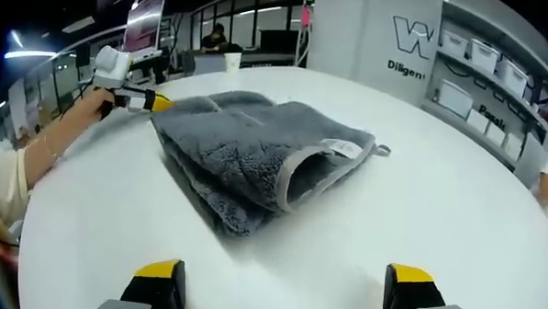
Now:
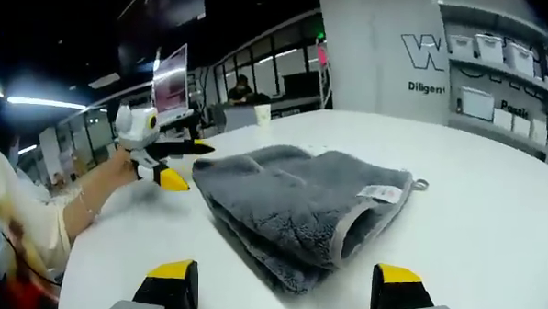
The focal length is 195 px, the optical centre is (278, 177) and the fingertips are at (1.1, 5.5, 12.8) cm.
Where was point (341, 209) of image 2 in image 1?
[292, 145]
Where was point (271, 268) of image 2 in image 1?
[212, 204]
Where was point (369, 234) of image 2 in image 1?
[321, 182]
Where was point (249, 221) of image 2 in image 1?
[195, 153]
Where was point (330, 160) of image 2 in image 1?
[293, 110]
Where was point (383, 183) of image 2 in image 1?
[343, 139]
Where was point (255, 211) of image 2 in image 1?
[202, 142]
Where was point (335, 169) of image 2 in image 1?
[297, 119]
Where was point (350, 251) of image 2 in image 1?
[299, 195]
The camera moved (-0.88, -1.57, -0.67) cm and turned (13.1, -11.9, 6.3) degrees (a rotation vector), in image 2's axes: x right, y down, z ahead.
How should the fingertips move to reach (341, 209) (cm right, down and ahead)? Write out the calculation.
Same point in image 1: (292, 145)
Lens distortion: small
With the camera's turn undone = (292, 145) rotated by (-13.1, 11.9, -6.3) degrees = (332, 186)
Disparity in y = 186 - 209 = -23 px
Pixels from centre = 186 - 177 = 9 px
Depth = (focal length × move down - pixels from centre × move ahead) / disparity = (195 × (-1.57) - 9 × (-0.67)) / (-23) = (-306.15 - (-6.03)) / (-23) = -300.12 / (-23) = 13.0 cm
Right of the camera ≈ 4.4 cm
Down from the camera ≈ 2.2 cm
From the fingertips = (right, down, depth) - fingertips = (4.4, 2.2, 13.0) - (1.1, 5.5, 12.8) = (3.3, -3.3, 0.2) cm
Is that point where the fingertips would close? no
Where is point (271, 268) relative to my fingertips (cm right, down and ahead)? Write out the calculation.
Same point in image 1: (212, 204)
Lens distortion: too large to triangulate
Estimated depth ≈ 13.8 cm
Right of the camera ≈ -0.5 cm
Down from the camera ≈ 6.9 cm
From the fingertips = (right, down, depth) - fingertips = (-0.5, 6.9, 13.8) - (1.1, 5.5, 12.8) = (-1.6, 1.4, 1.0) cm
Is that point where the fingertips would close? maybe
